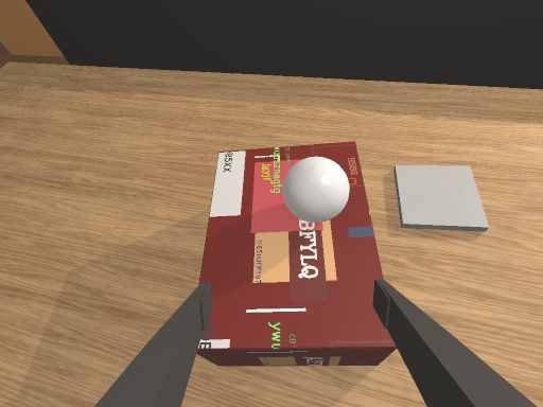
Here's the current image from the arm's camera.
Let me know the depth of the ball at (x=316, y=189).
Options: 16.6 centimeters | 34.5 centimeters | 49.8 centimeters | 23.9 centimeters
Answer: 23.9 centimeters
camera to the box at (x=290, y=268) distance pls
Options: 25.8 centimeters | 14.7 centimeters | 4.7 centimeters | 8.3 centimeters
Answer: 25.8 centimeters
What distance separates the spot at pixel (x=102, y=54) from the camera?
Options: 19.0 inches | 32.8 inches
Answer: 32.8 inches
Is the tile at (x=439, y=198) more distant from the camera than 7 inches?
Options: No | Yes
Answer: Yes
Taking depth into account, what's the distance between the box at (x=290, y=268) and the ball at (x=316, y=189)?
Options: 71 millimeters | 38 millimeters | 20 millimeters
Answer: 71 millimeters
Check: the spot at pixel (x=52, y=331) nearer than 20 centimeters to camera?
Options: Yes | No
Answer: No
